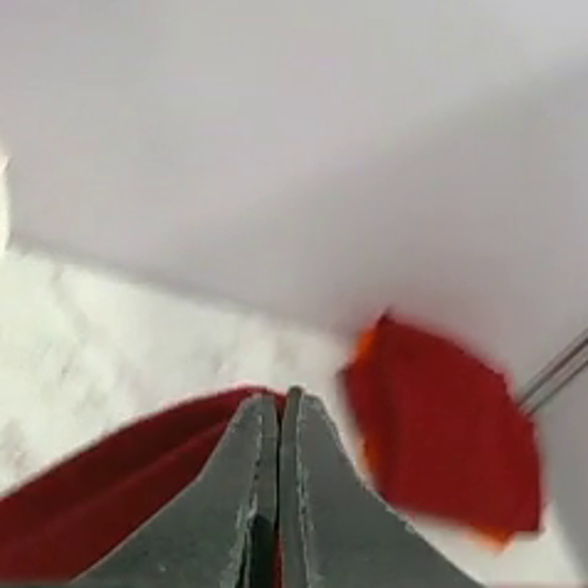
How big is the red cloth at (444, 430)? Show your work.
True size ~ 24.1 cm
Edge pixels: (346, 392), (542, 468)
Size in pixels = sqrt((542 - 346)**2 + (468 - 392)**2) = 210 px
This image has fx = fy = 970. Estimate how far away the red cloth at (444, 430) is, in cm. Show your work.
Distance from the camera = focal length * true size / size in pixels = 970 * 24.1 / 210 = 111.3 cm
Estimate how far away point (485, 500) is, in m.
1.022
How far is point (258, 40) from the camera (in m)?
0.845
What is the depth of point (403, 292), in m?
1.122
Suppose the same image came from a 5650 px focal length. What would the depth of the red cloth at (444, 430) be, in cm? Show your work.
Distance from the camera = focal length * true size / size in pixels = 5650 * 24.1 / 210 = 648.4 cm
